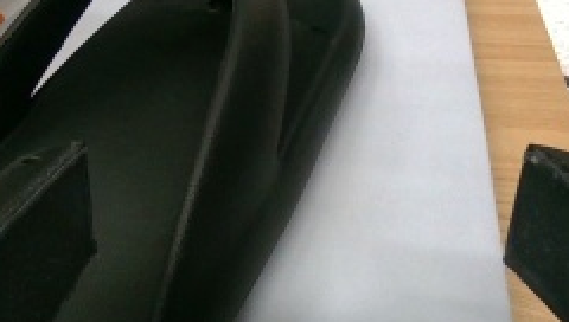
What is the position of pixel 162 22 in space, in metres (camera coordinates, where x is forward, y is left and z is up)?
(0.229, 0.056, 0.063)

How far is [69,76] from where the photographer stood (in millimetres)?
201

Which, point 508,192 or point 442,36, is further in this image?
point 442,36

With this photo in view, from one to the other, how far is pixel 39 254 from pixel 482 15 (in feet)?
0.923

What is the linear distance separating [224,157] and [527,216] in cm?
7.1

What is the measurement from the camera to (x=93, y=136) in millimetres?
178

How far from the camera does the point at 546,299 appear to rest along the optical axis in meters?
0.091

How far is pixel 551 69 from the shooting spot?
0.255 metres

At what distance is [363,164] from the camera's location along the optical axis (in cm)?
19.0

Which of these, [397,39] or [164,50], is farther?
[397,39]

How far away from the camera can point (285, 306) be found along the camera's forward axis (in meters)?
0.149

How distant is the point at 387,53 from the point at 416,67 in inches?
0.64

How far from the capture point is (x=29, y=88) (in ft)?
0.579

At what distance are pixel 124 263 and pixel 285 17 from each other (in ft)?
0.309

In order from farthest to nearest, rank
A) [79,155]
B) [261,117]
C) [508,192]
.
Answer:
1. [508,192]
2. [261,117]
3. [79,155]

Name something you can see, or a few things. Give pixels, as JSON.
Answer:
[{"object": "mat flip-flop", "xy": [186, 183]}]

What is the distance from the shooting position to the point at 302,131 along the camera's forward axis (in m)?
0.164

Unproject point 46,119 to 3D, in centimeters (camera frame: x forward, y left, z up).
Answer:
(18.2, 8.7, 1.5)
